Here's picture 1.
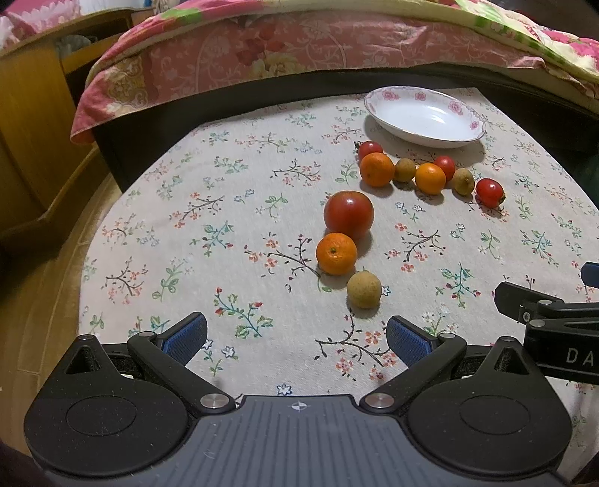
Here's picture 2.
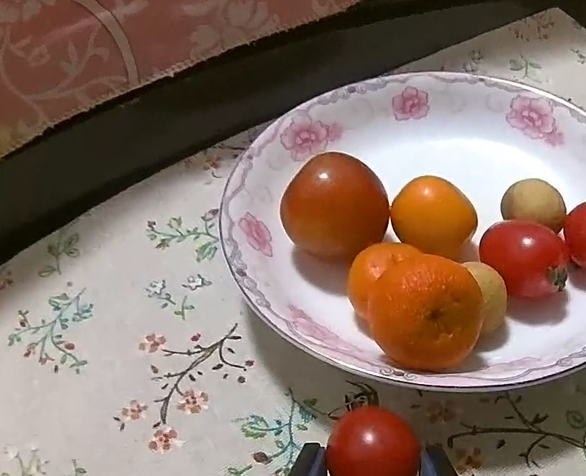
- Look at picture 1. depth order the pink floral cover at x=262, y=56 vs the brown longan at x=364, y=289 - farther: the pink floral cover
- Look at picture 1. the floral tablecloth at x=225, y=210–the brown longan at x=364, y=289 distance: 162 mm
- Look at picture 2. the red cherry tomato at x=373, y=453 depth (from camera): 132 mm
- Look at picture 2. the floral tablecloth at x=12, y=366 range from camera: 218 mm
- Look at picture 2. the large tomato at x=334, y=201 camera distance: 196 mm
